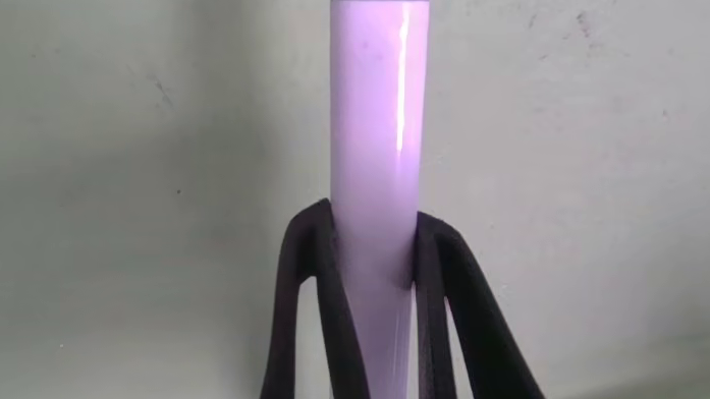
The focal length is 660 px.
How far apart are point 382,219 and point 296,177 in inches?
1.96

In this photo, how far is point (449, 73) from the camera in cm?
17.4

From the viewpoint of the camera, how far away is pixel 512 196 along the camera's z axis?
183mm

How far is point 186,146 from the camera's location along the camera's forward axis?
0.165m

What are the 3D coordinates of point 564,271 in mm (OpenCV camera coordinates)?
(59, 21, 189)

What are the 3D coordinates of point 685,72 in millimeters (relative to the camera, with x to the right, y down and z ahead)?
(89, -34, 186)

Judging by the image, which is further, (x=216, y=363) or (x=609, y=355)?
(x=609, y=355)

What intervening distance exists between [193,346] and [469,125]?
0.310 ft

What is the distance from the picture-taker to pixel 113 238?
165 mm

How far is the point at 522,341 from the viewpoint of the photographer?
19.0 cm

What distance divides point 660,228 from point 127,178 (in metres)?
0.148

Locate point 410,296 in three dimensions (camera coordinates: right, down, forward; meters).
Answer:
(0.011, 0.020, 0.136)

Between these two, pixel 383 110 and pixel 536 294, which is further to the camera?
pixel 536 294

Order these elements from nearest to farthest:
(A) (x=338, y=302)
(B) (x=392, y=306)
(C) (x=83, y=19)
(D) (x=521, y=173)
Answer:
(A) (x=338, y=302), (B) (x=392, y=306), (C) (x=83, y=19), (D) (x=521, y=173)

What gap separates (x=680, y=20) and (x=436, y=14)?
67mm

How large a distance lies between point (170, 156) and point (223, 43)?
0.031m

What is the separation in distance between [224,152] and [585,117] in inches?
3.82

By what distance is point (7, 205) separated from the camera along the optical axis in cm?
15.9

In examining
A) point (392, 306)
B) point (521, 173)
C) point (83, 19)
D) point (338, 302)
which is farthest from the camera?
point (521, 173)

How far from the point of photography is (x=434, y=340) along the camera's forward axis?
103mm

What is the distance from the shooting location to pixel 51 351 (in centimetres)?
16.7

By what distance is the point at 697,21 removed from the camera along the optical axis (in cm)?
18.4
